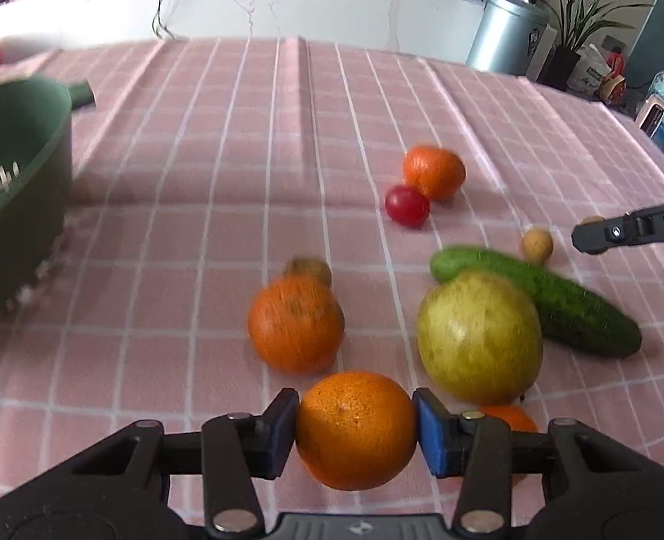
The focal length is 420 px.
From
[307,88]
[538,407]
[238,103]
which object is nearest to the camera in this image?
[538,407]

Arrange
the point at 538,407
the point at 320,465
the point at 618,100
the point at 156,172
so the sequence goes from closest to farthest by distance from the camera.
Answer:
the point at 320,465 < the point at 538,407 < the point at 156,172 < the point at 618,100

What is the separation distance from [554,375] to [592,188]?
256mm

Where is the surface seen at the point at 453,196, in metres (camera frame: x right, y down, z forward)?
(0.096, -0.059, 0.323)

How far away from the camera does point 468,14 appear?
145.6 cm

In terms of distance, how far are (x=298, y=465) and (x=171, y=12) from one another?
168.2 centimetres

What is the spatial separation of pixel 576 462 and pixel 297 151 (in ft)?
0.991

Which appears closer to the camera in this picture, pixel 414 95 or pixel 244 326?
pixel 244 326

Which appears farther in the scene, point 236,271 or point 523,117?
point 523,117

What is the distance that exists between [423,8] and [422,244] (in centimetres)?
157.6

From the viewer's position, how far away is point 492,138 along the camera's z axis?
0.405 metres

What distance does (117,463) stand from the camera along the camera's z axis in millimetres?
77

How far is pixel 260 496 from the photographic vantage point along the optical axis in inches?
6.60

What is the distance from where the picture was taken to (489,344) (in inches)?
6.83

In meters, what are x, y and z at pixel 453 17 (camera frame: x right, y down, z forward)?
(0.478, -1.051, 1.462)

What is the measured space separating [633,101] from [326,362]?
8.953ft

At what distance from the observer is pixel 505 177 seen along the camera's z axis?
0.357m

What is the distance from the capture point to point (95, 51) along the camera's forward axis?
17.51 inches

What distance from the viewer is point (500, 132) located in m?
0.417

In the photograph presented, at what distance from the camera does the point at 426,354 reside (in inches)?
7.68

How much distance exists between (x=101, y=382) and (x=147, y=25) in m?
1.645

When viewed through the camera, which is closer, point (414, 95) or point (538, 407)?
point (538, 407)

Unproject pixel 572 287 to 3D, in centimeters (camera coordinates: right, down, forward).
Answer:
(14.6, 0.9, 22.8)
